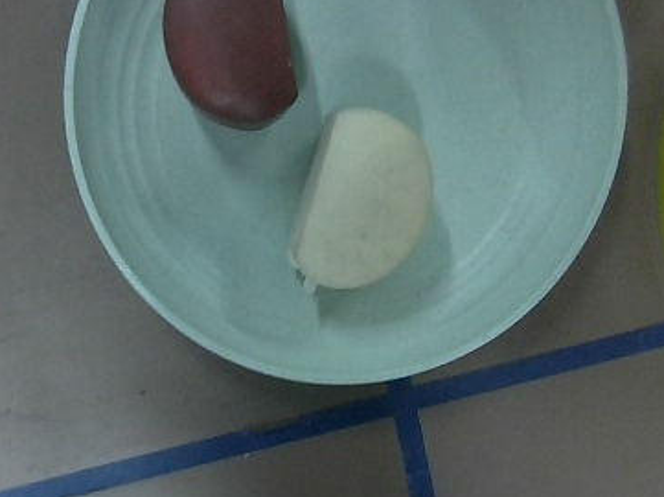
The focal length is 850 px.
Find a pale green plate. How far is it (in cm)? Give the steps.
Location: (449, 2)
Opposite edges: (67, 128), (622, 128)
Span in the image = 622 - 67 = 555 px
True span ~ 19.6 cm
Depth = focal length * true span / span in the image = 850 * 19.6 / 555 = 30.0 cm
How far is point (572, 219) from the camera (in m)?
0.31
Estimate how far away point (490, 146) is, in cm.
32.4
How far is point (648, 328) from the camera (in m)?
0.34
